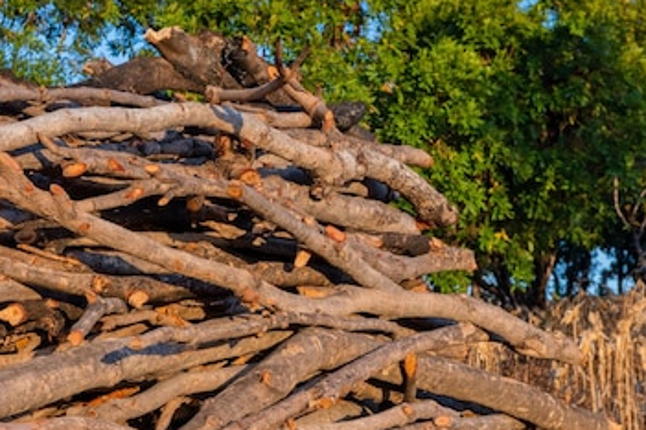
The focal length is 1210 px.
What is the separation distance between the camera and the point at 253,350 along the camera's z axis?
160 inches

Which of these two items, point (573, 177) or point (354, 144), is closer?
point (354, 144)

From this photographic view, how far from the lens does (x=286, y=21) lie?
675 inches

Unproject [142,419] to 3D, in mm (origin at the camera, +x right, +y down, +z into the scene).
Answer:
(-581, 662, 3859)

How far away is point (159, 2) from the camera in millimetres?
24170

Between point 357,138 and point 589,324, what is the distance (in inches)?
379

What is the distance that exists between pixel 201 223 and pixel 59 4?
65.7 ft

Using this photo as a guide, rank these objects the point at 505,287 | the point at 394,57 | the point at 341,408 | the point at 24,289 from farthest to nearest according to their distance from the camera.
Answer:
the point at 505,287 → the point at 394,57 → the point at 341,408 → the point at 24,289

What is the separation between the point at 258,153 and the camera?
4.51 meters

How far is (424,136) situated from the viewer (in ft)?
53.2

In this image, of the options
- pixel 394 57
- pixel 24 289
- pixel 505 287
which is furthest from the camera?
pixel 505 287

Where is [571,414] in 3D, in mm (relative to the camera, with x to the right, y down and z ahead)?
(1057, 852, 5213)

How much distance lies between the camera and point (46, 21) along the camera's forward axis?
23654 millimetres

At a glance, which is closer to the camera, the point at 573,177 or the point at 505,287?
the point at 573,177

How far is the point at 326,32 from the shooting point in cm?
1820

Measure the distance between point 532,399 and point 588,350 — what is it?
753cm

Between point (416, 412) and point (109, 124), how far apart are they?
5.36 ft

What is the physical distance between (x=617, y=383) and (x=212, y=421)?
9118 mm

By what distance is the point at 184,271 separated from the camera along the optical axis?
356 centimetres

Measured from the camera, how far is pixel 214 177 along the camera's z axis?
152 inches

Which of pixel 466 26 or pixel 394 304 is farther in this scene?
pixel 466 26

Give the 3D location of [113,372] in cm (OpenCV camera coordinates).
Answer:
(-61, 46, 347)

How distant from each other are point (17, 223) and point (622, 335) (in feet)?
31.6
